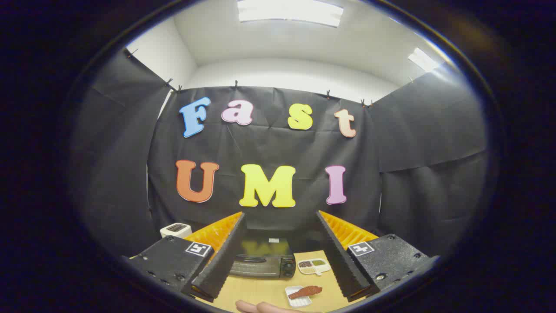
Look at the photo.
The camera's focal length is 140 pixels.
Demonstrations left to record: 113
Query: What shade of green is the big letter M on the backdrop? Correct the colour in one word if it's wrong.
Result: Yellow
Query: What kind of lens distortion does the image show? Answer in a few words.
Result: Wide-angle fisheye distortion with dark edges
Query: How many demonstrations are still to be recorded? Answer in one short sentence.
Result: There are 113 demonstrations left to record.
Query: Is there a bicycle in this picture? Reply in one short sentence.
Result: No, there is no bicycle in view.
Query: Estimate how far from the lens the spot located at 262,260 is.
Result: approximately 386 millimetres
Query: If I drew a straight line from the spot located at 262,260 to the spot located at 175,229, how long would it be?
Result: approximately 549 millimetres
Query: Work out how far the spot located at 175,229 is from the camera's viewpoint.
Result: approximately 511 millimetres
